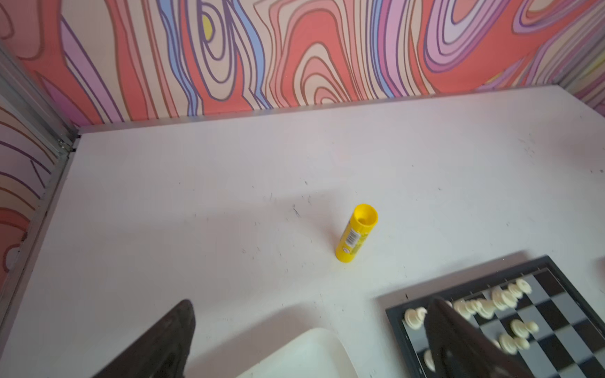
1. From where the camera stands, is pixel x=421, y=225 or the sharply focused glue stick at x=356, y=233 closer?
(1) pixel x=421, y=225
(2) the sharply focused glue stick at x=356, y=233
2
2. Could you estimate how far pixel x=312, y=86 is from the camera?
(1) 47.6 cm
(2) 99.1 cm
1
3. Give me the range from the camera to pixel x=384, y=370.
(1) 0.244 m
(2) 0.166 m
1
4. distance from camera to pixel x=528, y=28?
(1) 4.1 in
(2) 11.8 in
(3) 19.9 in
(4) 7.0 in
3
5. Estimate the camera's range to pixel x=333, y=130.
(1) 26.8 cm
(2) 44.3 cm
2
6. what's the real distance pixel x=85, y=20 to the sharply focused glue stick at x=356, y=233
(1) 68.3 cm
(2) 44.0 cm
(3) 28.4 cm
2
